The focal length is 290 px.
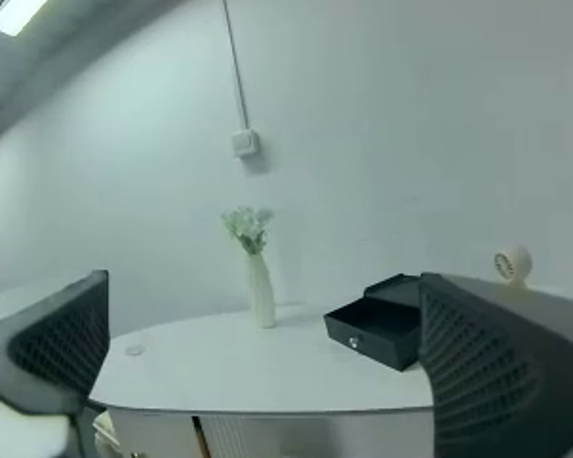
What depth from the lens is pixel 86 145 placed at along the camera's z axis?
1.318 meters

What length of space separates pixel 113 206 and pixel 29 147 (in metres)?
1.260

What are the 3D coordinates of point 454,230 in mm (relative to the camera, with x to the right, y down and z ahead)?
(456, 23, 752)

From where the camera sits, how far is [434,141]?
0.731 m

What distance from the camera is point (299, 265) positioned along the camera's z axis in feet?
3.072

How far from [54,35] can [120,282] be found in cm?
173.5

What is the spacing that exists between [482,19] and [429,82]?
0.264 m

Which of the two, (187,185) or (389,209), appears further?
(187,185)

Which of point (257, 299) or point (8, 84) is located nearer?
point (257, 299)

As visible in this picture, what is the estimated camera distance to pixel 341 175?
84.5 centimetres

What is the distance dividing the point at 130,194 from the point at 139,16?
3.066 feet

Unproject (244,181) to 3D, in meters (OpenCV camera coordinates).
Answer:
(-0.143, -0.160, 0.969)

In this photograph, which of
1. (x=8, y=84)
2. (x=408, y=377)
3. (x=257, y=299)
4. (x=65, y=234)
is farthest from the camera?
(x=8, y=84)

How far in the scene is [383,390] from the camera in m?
0.437

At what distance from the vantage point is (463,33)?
637 millimetres

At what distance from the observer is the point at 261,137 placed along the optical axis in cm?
92.3

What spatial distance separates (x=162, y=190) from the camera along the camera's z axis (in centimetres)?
112.2

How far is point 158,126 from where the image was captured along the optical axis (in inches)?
43.05

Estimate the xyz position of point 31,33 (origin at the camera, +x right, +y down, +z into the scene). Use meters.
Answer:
(-1.751, -1.213, 1.203)

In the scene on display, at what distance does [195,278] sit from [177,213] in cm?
26.1

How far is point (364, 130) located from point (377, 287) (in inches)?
17.23

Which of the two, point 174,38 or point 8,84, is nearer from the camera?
point 174,38

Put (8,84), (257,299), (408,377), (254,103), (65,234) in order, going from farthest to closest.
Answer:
(8,84) → (65,234) → (254,103) → (257,299) → (408,377)
